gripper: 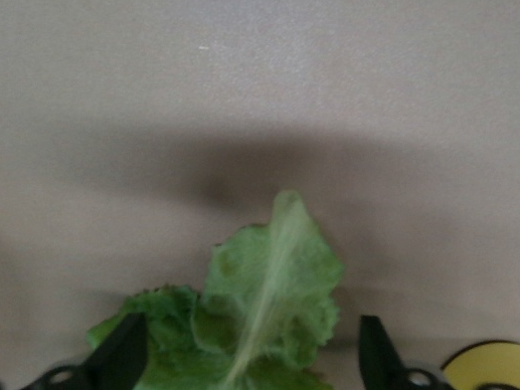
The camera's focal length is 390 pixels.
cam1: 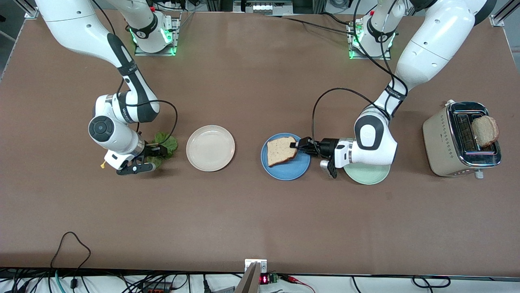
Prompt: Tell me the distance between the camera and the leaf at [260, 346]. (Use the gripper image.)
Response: roughly 16.5cm

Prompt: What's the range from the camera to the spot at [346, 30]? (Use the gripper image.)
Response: roughly 15.3cm

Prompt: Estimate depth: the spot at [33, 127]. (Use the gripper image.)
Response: roughly 16.9cm

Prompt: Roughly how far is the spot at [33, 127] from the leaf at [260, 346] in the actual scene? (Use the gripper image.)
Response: roughly 13.4cm

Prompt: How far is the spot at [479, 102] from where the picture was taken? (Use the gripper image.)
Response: roughly 15.6cm

